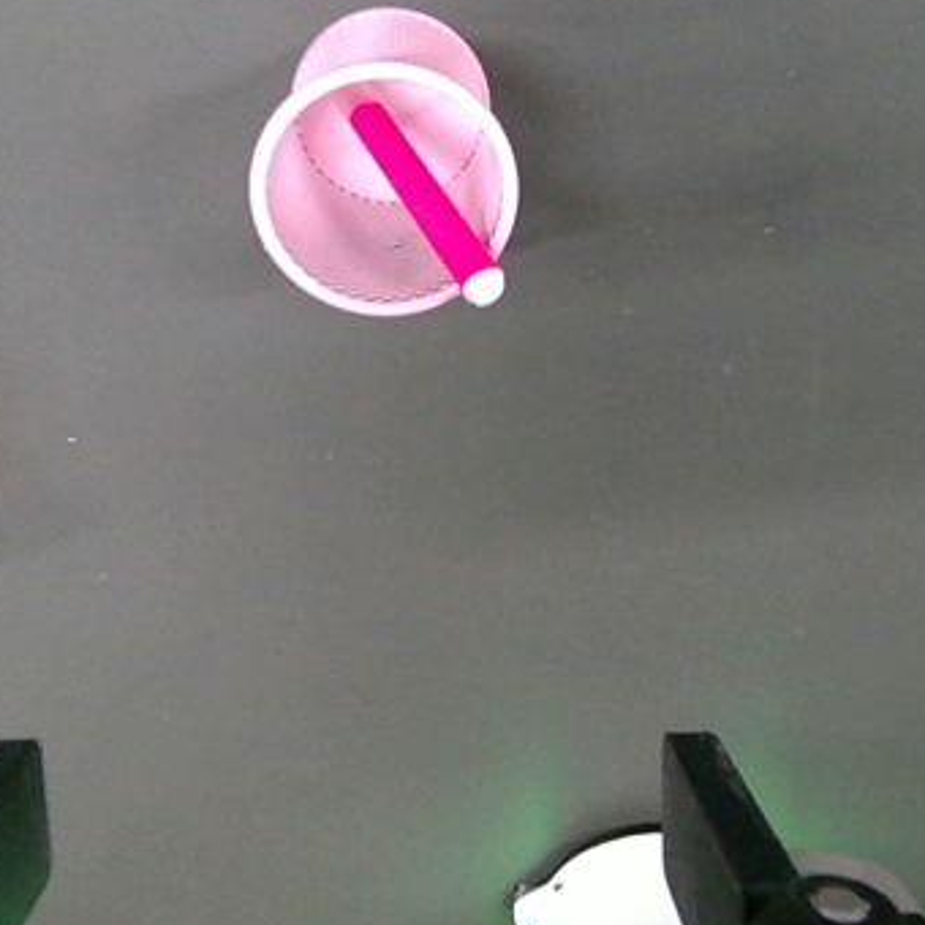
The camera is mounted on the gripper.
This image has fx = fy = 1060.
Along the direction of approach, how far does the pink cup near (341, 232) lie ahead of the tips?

~25.4 centimetres

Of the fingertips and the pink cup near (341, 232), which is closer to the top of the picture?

the pink cup near (341, 232)

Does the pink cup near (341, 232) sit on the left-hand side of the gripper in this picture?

yes

